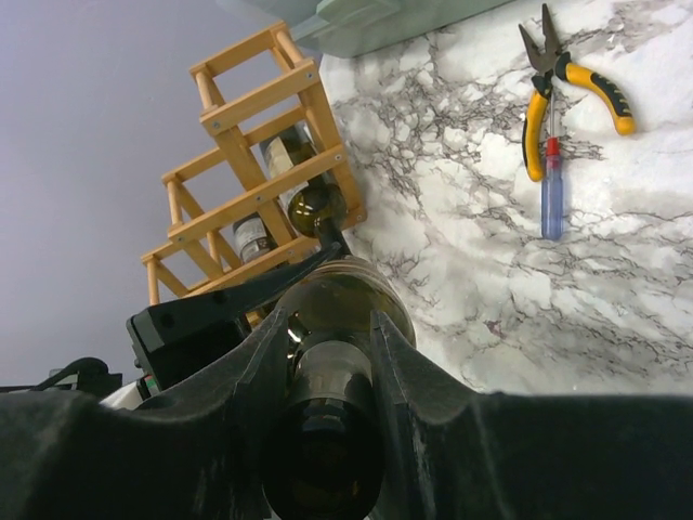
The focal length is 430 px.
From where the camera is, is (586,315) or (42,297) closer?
(586,315)

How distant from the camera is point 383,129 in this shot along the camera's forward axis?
1.875 feet

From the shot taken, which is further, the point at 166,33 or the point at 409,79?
the point at 166,33

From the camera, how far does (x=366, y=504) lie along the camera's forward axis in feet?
0.305

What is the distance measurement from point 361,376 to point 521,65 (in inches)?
15.38

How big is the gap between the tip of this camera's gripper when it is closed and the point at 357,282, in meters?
0.048

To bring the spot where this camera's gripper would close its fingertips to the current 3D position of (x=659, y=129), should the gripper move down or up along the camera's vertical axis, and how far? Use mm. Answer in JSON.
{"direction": "up", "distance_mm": 114}

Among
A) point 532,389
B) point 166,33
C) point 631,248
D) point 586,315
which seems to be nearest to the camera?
point 631,248

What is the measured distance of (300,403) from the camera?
0.097m

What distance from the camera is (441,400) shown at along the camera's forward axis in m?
0.072

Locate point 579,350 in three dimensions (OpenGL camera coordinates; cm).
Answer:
(18.0, -6.8, -33.0)

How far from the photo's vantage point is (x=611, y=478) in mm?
30

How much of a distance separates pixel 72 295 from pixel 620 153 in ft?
2.631

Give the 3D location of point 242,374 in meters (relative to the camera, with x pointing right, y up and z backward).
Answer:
(-0.022, -0.023, -0.088)

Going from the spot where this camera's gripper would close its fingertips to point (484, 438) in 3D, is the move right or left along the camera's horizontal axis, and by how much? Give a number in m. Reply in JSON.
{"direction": "right", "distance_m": 0.016}

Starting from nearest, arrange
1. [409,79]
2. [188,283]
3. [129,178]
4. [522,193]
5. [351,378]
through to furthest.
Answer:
[351,378]
[522,193]
[409,79]
[129,178]
[188,283]

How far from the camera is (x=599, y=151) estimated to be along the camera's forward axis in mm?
331

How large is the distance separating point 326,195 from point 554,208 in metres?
0.266

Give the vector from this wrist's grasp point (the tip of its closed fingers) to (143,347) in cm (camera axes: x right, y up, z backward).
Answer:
(-9.7, -2.3, -6.1)

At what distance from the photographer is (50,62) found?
59.7 cm

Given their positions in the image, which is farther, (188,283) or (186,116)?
(188,283)

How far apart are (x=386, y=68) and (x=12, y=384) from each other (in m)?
0.803

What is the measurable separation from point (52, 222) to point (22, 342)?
21.8 cm

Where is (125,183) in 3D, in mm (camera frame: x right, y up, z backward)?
(-372, 131, -697)

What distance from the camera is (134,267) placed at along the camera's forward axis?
75.3cm

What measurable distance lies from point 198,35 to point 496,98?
1.653 feet

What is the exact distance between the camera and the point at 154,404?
0.071 meters
